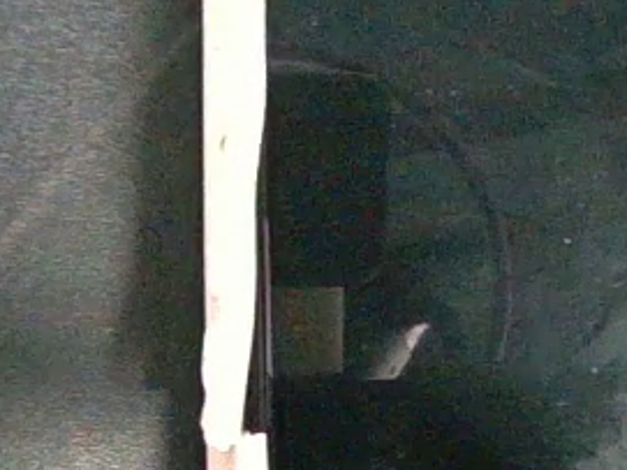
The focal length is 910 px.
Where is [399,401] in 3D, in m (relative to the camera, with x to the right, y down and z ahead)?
(0.009, 0.017, 0.091)

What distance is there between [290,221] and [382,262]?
0.010 meters

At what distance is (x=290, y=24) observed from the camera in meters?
0.093

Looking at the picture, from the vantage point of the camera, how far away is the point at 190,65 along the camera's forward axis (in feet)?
0.305

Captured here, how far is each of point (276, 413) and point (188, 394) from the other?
10 mm

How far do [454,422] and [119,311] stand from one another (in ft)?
0.115

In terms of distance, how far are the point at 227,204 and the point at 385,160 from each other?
1.7 centimetres

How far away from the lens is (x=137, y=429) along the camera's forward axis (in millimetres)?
91

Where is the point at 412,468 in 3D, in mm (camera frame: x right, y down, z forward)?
(10, 24, 91)

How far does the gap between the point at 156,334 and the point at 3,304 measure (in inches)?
0.58

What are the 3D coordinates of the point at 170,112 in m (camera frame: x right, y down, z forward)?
(-0.013, -0.012, 0.092)

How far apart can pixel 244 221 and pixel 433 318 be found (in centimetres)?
2.2

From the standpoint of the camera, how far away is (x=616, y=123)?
99mm

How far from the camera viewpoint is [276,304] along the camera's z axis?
0.092 metres

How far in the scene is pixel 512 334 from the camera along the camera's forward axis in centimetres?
9.5

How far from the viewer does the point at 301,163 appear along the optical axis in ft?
0.305

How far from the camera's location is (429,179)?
9.6 cm

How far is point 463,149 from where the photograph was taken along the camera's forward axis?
9.6 cm
